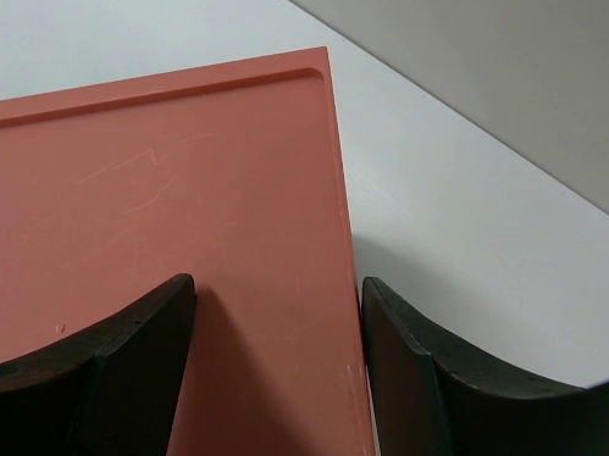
Of the spot at pixel <120, 207> and the spot at pixel <103, 448>, the more distant from the viewpoint is the spot at pixel <120, 207>.
Of the spot at pixel <147, 385> and the spot at pixel <209, 338>, the more distant from the viewpoint is the spot at pixel <209, 338>.
Of the spot at pixel <209, 20> and the spot at pixel <345, 293>, the more distant from the viewpoint is the spot at pixel <209, 20>.
Going straight from the spot at pixel <120, 207> to the spot at pixel <345, 293> covers 8.0 cm.
The spot at pixel <209, 20> lies at a distance from the spot at pixel <212, 342> of about 38.8 cm.
The distance from the camera to the spot at pixel <212, 342> is 14.4 cm.
Straight-line distance, the spot at pixel <147, 385> to the spot at pixel <209, 338>: 4.2 cm.
